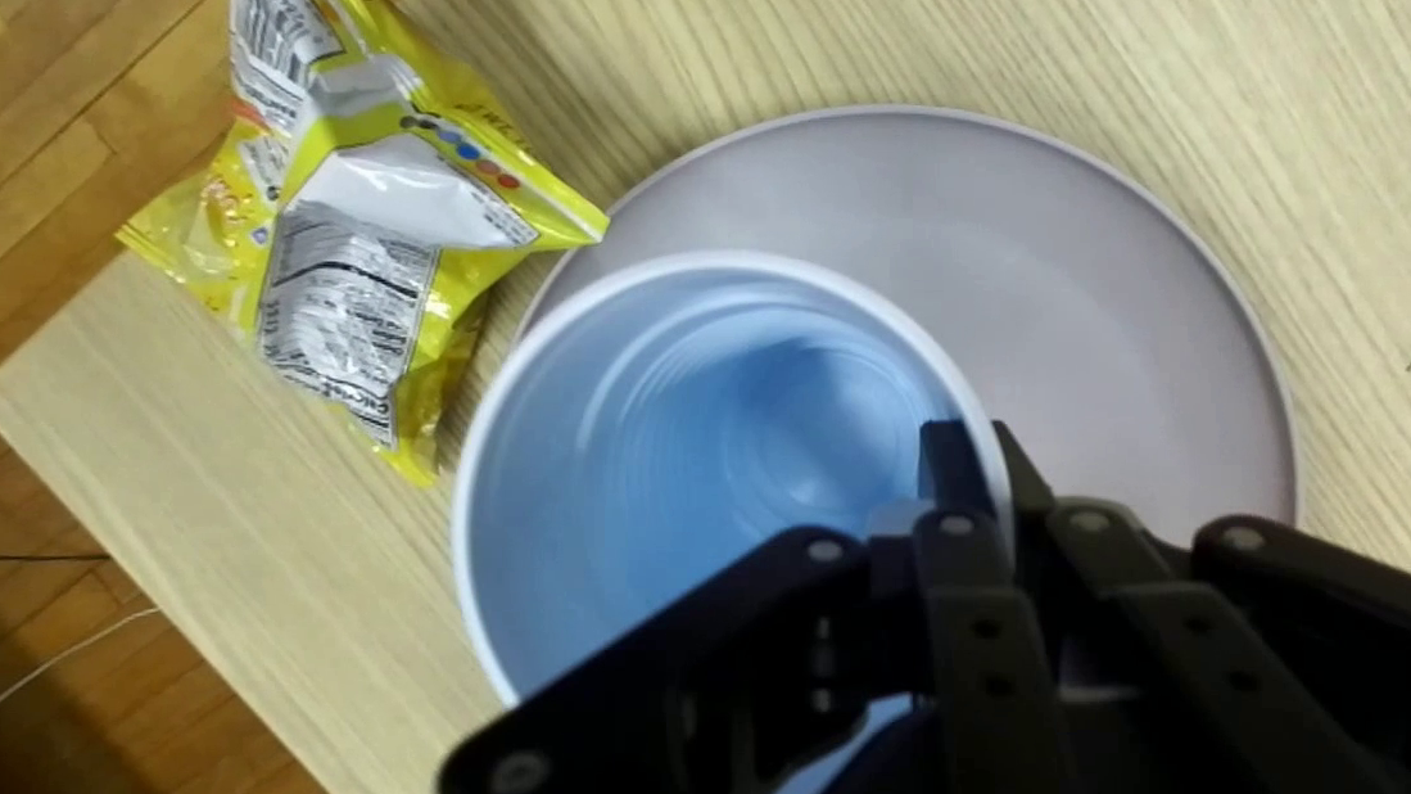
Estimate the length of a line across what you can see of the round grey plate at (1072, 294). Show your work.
Actual span ≈ 21.4 cm
Opposite edges: (647, 180), (1285, 398)
Apparent span = sqrt((1285 - 647)^2 + (398 - 180)^2) = 674 px
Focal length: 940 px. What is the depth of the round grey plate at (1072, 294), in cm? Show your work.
Distance = focal length * actual span / apparent span = 940 * 21.4 / 674 = 29.8 cm
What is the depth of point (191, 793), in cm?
131.5
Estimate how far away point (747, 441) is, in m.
0.256
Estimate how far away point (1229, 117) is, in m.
0.286
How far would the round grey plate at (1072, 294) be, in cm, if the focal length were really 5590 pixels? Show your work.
Distance = focal length * actual span / apparent span = 5590 * 21.4 / 674 = 177.5 cm
